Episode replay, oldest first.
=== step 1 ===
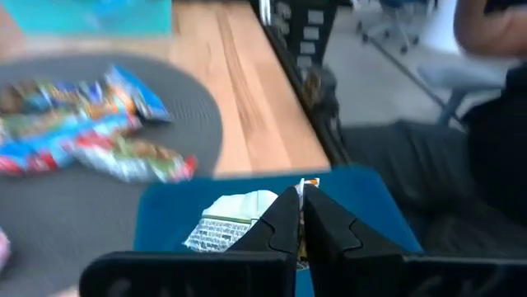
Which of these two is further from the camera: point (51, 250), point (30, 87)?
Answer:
Point (30, 87).
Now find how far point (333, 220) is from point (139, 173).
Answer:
23.1 centimeters.
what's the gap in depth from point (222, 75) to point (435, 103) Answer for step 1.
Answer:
158.5 centimeters.
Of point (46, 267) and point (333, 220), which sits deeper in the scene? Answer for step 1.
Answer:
Point (46, 267).
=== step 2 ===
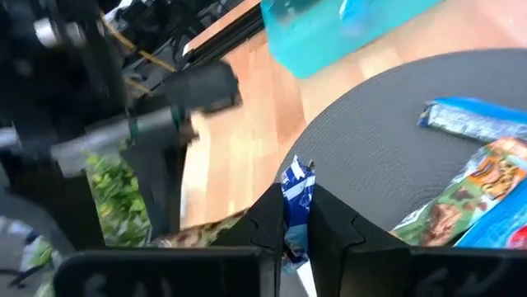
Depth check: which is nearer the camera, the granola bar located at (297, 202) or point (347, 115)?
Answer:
The granola bar located at (297, 202).
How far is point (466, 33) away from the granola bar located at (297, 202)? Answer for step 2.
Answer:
34.2 centimeters.
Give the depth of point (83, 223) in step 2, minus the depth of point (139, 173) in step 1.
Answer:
-10.2 centimeters.
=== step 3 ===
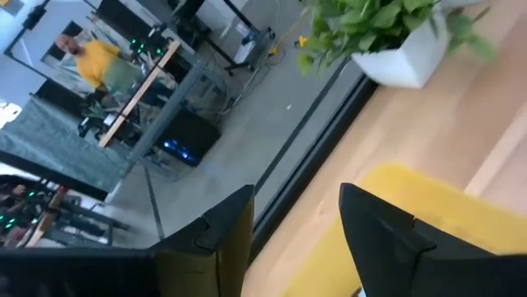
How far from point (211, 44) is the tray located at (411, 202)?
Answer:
323.8 centimeters.
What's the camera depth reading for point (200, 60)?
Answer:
280.7 centimeters.
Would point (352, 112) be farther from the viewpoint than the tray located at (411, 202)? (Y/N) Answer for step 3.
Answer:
Y.
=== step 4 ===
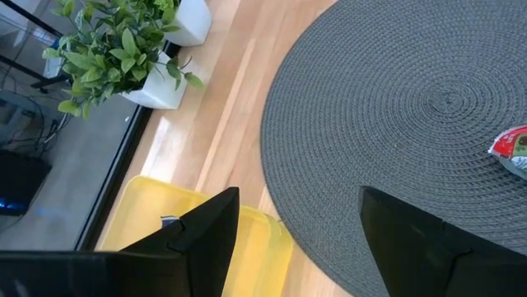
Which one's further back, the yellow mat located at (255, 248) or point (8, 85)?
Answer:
Point (8, 85).
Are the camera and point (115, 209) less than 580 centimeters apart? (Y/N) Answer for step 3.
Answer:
Y.
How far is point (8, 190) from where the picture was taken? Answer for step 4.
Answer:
209.9 centimeters.
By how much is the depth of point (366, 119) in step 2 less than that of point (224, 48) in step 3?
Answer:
328.5 centimeters.
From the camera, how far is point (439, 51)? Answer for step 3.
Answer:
26.2 centimeters.
